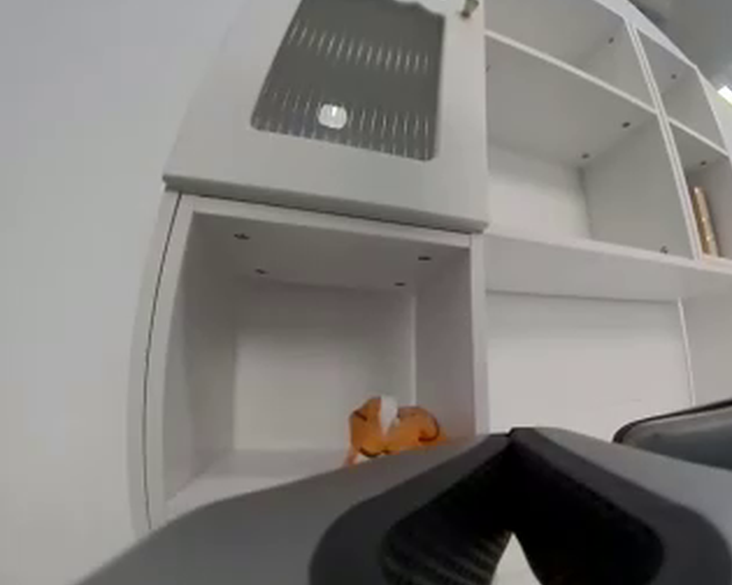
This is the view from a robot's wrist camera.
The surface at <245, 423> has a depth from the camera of 17.5 in.
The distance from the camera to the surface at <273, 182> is 10.9 in.
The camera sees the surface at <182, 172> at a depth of 10.5 in.
